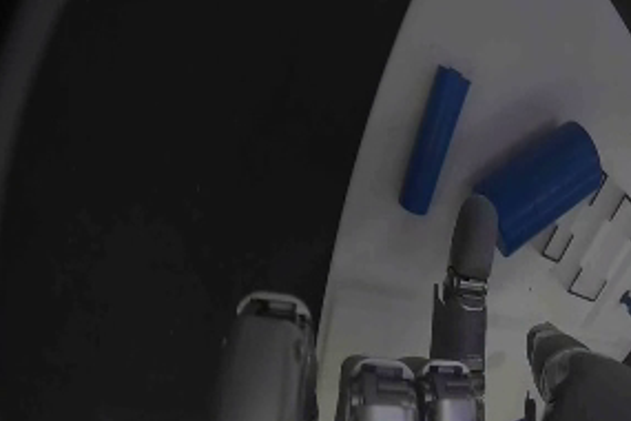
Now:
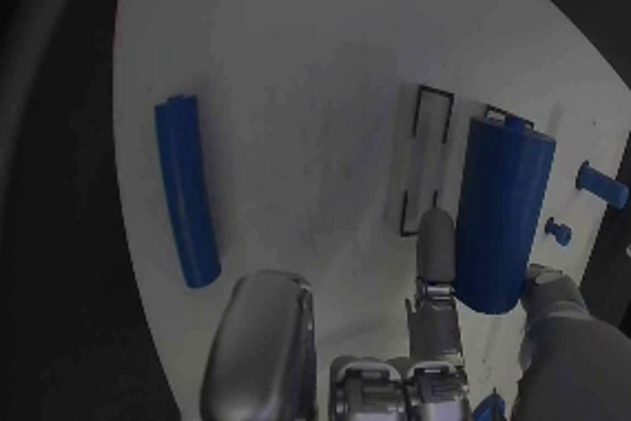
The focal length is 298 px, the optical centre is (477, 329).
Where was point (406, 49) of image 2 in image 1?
[585, 126]
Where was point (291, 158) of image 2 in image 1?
[495, 159]
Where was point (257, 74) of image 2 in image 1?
[498, 88]
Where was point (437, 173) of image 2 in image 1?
[576, 223]
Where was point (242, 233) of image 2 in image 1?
[442, 190]
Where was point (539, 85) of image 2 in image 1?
out of view
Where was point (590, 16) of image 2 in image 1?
out of view
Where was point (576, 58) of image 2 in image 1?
out of view
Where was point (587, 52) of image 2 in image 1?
out of view
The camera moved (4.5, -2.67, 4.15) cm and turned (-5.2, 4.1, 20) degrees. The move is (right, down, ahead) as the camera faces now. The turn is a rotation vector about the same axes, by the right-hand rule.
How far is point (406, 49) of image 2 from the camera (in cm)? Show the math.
Match in image 1: (585, 126)
Lens distortion: too large to triangulate
Depth by eye ≈ 10.6 cm
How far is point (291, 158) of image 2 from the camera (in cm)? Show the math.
Match in image 1: (495, 159)
Lens distortion: too large to triangulate
Depth by eye ≈ 9.6 cm
